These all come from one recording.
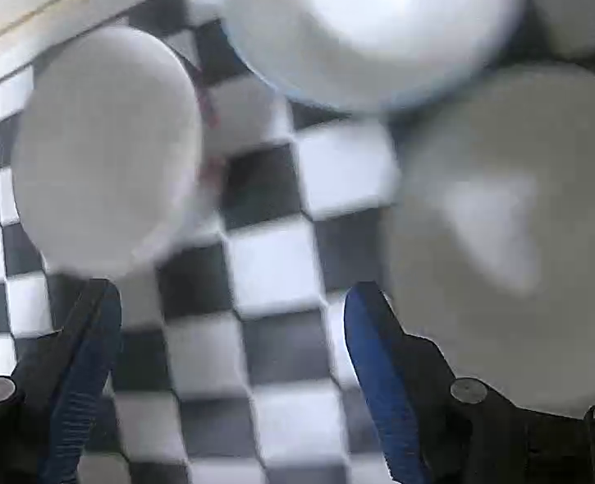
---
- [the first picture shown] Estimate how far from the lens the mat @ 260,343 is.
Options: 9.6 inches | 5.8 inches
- 9.6 inches
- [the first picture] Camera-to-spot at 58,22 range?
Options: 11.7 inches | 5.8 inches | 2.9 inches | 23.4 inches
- 11.7 inches
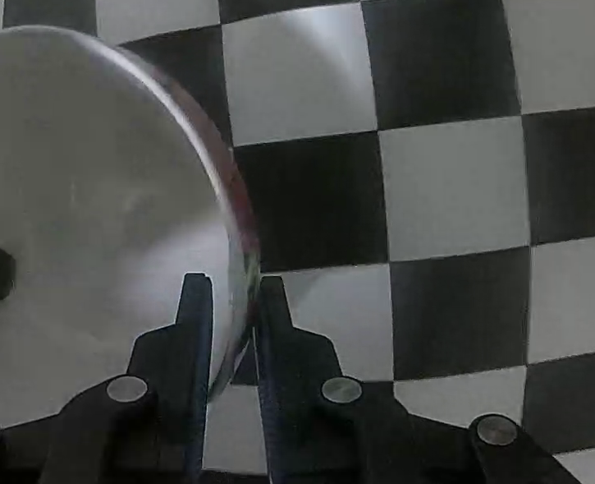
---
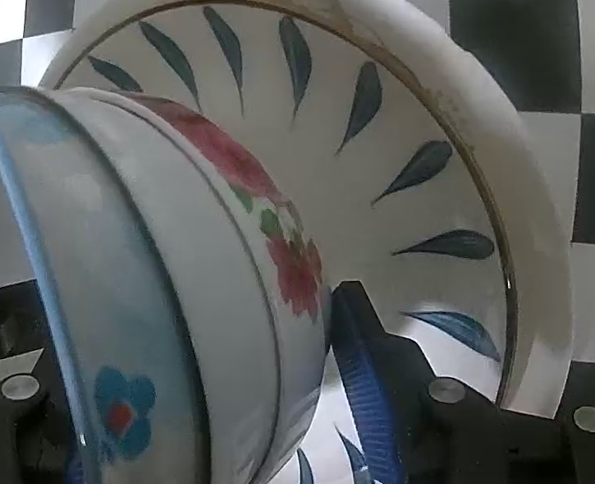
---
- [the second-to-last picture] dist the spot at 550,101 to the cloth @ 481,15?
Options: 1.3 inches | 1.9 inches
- 1.3 inches
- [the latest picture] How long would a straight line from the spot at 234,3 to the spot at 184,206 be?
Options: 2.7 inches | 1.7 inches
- 2.7 inches
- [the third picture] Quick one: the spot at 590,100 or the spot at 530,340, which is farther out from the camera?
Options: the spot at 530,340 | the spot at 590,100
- the spot at 590,100
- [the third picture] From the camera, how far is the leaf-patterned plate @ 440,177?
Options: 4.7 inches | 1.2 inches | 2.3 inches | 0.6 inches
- 4.7 inches
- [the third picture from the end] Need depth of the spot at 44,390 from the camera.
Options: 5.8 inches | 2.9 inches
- 2.9 inches
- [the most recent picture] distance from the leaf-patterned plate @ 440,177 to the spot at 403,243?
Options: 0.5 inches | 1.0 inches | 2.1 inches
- 1.0 inches
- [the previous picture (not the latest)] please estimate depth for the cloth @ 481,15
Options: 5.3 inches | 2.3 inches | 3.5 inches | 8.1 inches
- 5.3 inches
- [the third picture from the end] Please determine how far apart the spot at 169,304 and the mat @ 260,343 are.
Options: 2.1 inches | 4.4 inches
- 2.1 inches
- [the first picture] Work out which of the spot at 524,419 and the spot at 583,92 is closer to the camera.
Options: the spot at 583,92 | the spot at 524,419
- the spot at 524,419
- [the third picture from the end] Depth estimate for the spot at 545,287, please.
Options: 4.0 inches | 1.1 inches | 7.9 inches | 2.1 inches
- 7.9 inches
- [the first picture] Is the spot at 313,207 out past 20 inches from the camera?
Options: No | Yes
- No
